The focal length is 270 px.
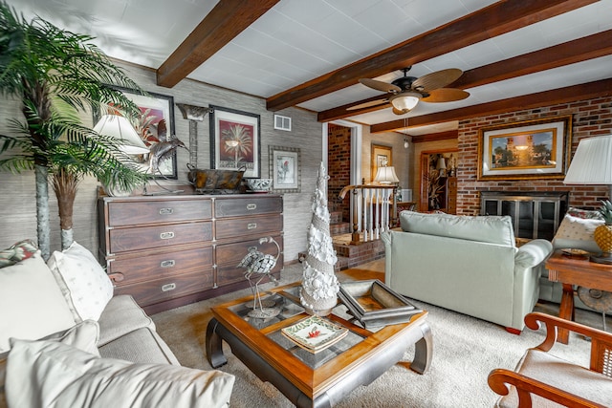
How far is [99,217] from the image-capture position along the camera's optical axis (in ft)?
8.36

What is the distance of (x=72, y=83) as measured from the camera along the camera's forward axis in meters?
1.83

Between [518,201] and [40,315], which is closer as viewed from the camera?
[40,315]

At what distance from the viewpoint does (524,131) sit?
14.8 ft

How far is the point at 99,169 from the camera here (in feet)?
6.33

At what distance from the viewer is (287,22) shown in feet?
6.99

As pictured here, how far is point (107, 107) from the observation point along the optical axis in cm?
256

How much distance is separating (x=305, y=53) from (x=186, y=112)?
149cm

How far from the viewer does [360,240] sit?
4328 millimetres

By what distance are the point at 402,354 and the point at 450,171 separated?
8018 mm

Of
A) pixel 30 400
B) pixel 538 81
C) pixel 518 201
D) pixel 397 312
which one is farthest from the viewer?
pixel 518 201

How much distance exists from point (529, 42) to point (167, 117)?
3.64 metres

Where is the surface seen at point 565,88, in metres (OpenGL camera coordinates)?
(3.54, 1.58, -3.73)

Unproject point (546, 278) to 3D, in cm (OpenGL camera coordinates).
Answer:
(221, -69, -252)

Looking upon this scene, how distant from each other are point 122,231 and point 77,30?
167 cm

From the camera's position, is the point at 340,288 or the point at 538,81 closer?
the point at 340,288

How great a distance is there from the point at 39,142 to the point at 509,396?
2787mm

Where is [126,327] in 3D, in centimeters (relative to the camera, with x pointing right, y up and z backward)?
(-92, -63, -141)

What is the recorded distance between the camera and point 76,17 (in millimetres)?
2047

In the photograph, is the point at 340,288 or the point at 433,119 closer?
the point at 340,288

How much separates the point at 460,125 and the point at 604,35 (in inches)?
115

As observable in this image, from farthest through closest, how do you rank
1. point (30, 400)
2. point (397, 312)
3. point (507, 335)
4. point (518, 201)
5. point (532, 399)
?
1. point (518, 201)
2. point (507, 335)
3. point (397, 312)
4. point (532, 399)
5. point (30, 400)

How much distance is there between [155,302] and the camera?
2531mm
